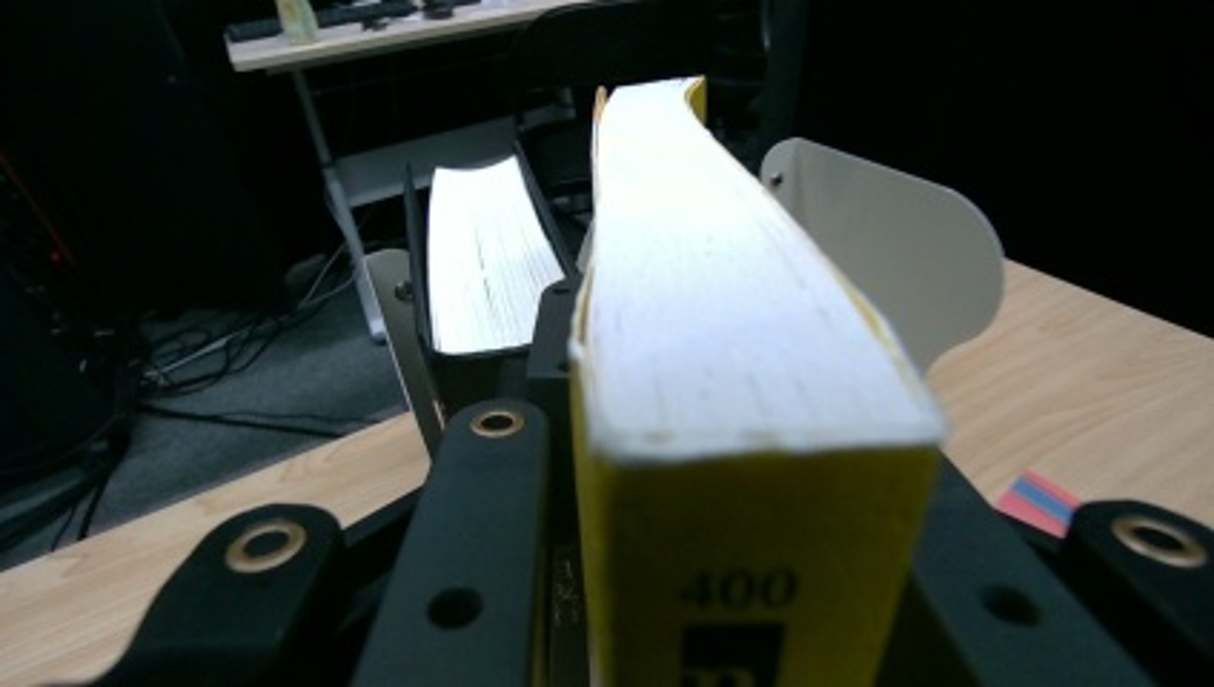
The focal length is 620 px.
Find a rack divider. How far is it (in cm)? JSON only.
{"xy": [886, 244], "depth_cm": 31.6}
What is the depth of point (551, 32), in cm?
124.7
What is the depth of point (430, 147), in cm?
186.7
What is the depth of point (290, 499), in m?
0.387
